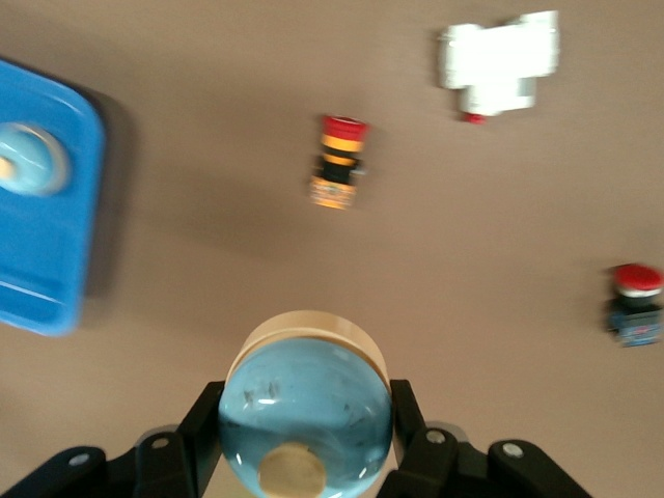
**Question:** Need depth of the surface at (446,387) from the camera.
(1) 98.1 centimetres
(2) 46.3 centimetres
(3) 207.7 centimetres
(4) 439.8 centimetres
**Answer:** 2

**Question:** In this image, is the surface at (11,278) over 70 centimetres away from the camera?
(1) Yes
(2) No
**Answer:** 2

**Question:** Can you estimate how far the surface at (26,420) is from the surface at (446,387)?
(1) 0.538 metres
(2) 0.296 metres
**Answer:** 1

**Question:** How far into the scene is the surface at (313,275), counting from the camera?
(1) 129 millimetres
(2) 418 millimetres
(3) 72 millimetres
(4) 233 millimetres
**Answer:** 2

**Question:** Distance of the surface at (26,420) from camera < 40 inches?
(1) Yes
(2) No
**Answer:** 1

